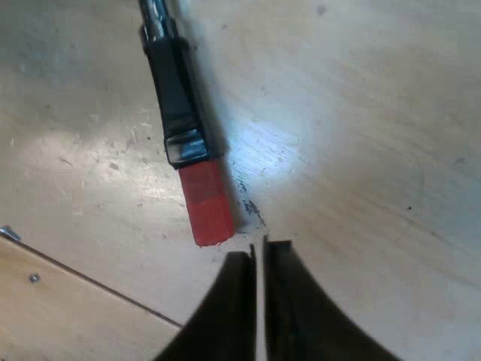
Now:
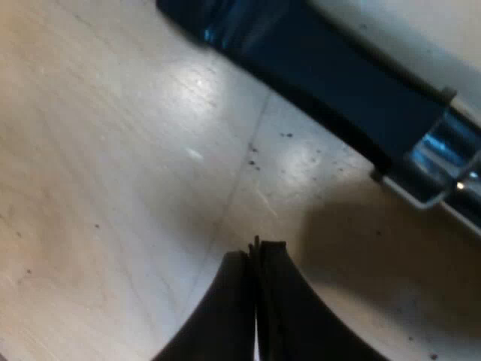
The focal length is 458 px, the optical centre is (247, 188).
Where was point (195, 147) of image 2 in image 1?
out of view
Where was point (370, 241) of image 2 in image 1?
out of view
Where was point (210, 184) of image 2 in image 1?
out of view
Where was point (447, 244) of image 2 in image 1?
out of view
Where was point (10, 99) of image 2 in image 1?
out of view
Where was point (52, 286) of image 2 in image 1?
out of view
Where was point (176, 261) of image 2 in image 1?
out of view
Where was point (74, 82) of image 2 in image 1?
out of view
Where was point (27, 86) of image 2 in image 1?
out of view
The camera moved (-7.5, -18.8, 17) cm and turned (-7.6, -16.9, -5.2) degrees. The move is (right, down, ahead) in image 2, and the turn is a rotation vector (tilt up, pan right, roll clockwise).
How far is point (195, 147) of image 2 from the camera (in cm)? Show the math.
Same point in image 1: out of view, so can't triangulate
Estimated depth ≈ 14.7 cm
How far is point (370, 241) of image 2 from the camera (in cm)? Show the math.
Same point in image 1: out of view, so can't triangulate
Estimated depth ≈ 12.7 cm
